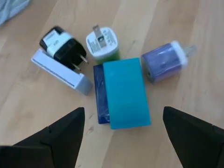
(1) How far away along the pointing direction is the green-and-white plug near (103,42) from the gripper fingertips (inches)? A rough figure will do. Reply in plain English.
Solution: To be level with the green-and-white plug near (103,42), the gripper must still advance 2 in.
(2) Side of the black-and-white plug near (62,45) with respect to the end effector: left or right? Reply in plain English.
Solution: To bring the tool in line with the black-and-white plug near (62,45), nudge it left.
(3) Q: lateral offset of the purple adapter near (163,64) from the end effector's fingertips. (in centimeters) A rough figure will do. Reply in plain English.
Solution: Measured left/right from the fingertips, the purple adapter near (163,64) sits 4 cm to the right.
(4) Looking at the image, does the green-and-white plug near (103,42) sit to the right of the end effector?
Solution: No
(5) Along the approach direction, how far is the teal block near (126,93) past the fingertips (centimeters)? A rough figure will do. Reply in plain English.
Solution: Looking down the gripper's axis, the fingertips are behind the teal block near (126,93) by 3 cm.
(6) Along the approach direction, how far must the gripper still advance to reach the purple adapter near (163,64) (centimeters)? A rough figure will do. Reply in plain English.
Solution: For the fingertips to be even with the purple adapter near (163,64), the arm must advance 4 cm.
